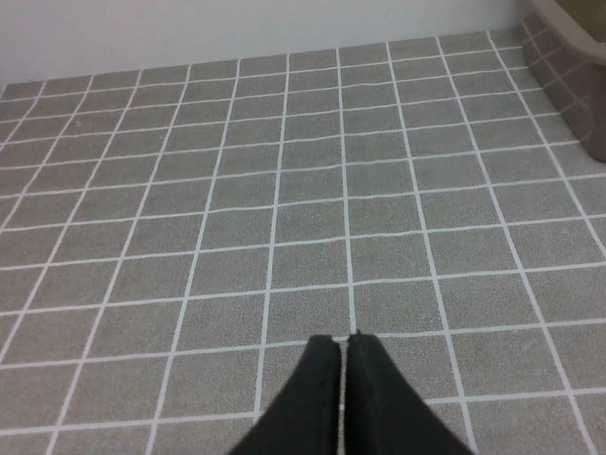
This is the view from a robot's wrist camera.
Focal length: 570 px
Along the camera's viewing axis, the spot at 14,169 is 45.2 centimetres out.
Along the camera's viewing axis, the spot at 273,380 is 28.1 centimetres out.
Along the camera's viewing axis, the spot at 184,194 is 40.5 centimetres out.
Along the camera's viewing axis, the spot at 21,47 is 55.7 centimetres out.
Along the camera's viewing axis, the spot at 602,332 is 28.2 centimetres out.
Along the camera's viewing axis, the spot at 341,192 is 39.1 centimetres out.
